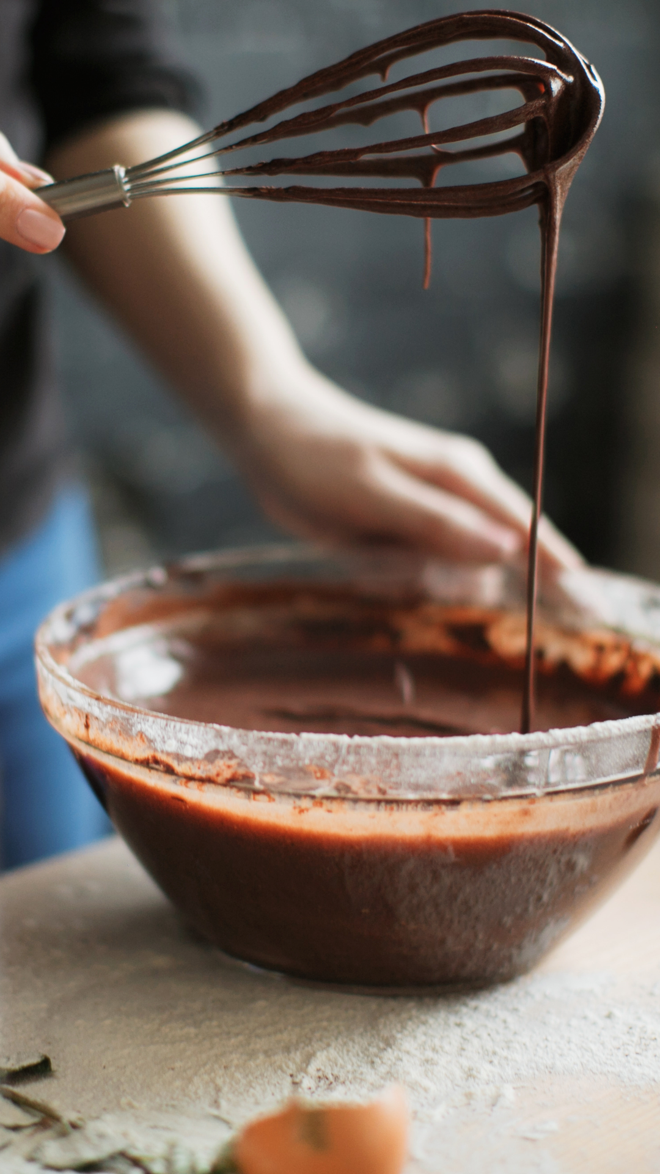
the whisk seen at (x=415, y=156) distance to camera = 60.0 cm
